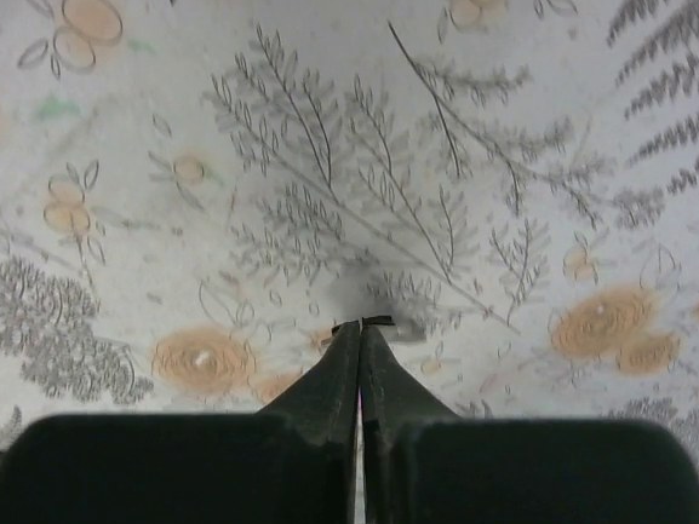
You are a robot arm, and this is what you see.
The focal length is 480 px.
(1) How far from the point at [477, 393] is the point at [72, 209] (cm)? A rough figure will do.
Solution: 19 centimeters.
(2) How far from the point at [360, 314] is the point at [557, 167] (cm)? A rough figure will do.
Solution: 9 centimeters.
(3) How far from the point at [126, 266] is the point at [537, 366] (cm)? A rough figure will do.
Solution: 18 centimeters.
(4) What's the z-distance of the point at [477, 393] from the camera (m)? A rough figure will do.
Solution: 0.23 meters.
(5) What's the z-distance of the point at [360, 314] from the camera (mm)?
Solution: 185 millimeters.
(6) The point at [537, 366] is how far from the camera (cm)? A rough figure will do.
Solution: 22 centimeters.
